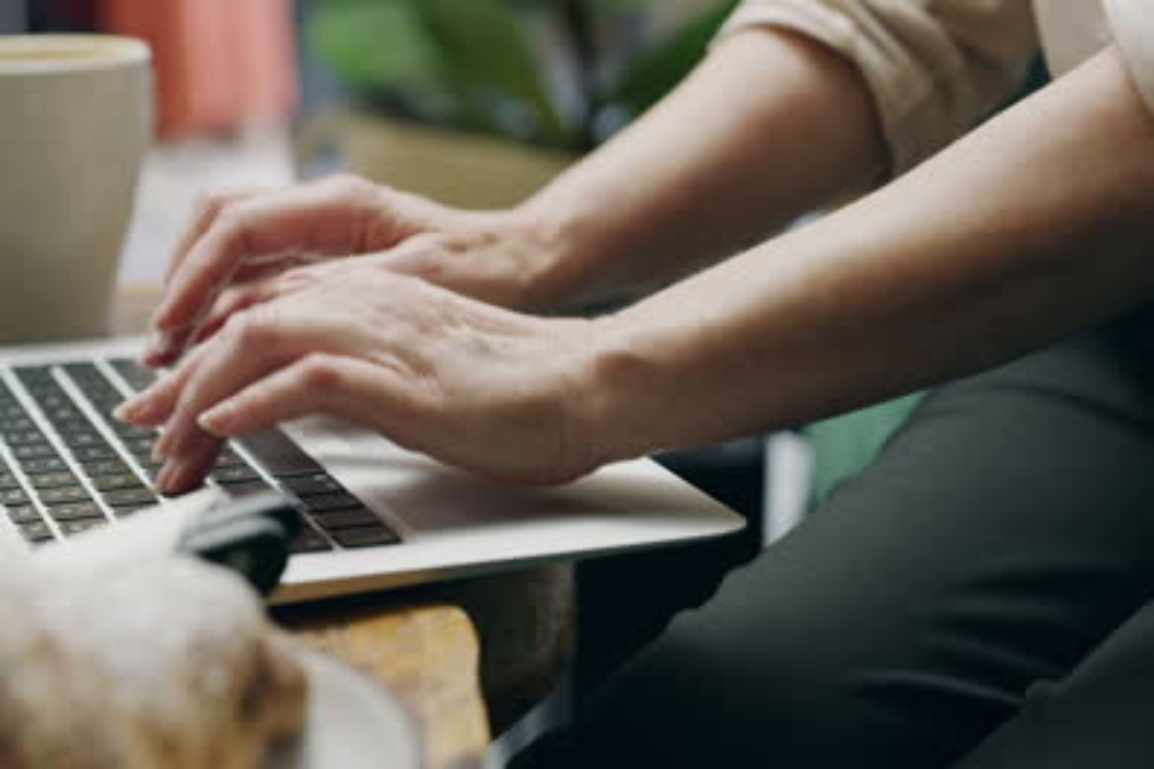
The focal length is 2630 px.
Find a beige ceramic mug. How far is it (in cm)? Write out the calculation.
Position in the image: (39, 170)
Endpoints: (30, 36), (48, 339)
Span in pixels = √((48 - 30)² + (339 - 36)²) = 304 px
Real span ≈ 11.4 cm
Depth = focal length · real span / span in pixels = 2630 · 11.4 / 304 = 98.6 cm
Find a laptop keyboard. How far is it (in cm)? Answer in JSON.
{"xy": [120, 464], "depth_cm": 80.5}
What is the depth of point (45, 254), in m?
0.997
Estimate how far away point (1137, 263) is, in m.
0.779
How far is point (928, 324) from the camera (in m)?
0.778
